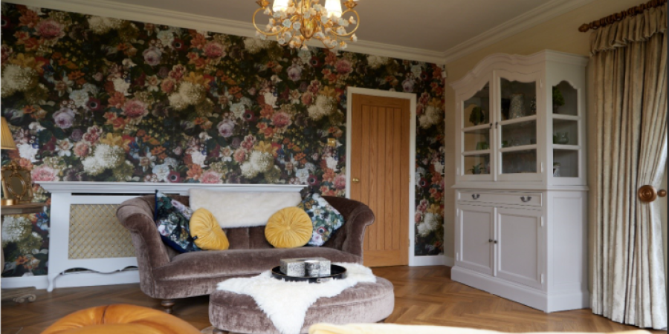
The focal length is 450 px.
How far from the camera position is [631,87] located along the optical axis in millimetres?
3066

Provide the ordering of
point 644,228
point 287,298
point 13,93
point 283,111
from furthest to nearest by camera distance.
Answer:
point 283,111 → point 13,93 → point 644,228 → point 287,298

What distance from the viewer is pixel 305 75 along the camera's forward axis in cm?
464

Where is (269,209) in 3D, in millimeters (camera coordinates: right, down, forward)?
(-544, 358, 3807)

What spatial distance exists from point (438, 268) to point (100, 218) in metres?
3.37

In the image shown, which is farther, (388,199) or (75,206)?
(388,199)

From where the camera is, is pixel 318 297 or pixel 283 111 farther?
pixel 283 111

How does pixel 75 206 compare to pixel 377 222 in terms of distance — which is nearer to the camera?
pixel 75 206

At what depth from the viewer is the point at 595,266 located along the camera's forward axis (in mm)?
3264

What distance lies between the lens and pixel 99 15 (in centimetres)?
394

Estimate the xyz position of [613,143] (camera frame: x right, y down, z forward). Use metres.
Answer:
(1.95, -0.16, 3.18)

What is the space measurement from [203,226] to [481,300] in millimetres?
2227

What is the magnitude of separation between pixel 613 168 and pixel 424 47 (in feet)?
8.02

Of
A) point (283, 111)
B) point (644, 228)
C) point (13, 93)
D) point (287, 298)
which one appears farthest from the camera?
point (283, 111)

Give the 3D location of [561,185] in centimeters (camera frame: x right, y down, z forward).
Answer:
(170, 14, 340)

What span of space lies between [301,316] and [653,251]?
2.33 m

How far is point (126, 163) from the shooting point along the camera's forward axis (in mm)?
3984

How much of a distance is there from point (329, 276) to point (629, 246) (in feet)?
6.80

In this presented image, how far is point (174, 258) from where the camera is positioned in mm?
3068

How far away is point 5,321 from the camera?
281cm

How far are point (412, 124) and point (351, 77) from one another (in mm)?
869

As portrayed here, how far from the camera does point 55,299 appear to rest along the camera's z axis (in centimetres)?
339

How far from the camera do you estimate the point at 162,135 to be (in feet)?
13.5
